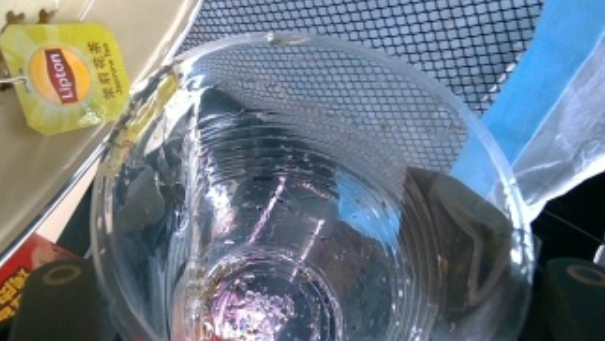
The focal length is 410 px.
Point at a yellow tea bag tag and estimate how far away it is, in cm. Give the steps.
Position in the image: (62, 55)
Endpoints: (15, 88), (118, 53)
Apparent size = √((118 − 15)² + (88 − 53)²) = 109 px
True size ≈ 3.1 cm
Depth = focal length × true size ÷ apparent size = 410 × 3.1 ÷ 109 = 11.7 cm
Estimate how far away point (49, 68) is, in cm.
10.9
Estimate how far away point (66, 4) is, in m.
0.12
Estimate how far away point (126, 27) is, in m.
0.13
